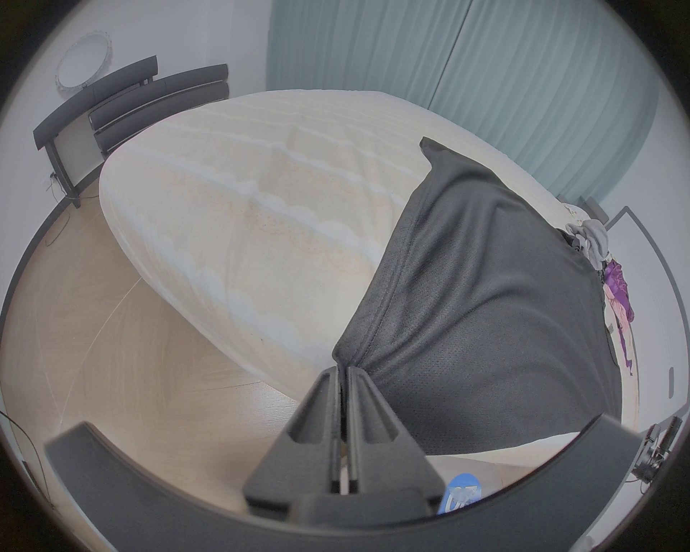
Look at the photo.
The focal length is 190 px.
How far is pixel (336, 203) from where the picture was taken? -> About 14.8 cm.
How far into the scene is pixel (201, 189), counting from the camera? -> Estimated at 12.8 cm.
If I'm looking through this camera, how far away is pixel (380, 254)? -> Maybe 12.9 cm.
Find which of pixel (217, 303) and pixel (238, 168) lies farther from the camera. -> Pixel (238, 168) is further away.
At what distance from the camera does pixel (315, 153) appear? -> Somewhere near 18.8 cm.
Camera distance of pixel (438, 214)? -> 16.7 cm from the camera.
Can you estimate how far pixel (336, 203) is from pixel (315, 153)? -> 9.2 cm or so.
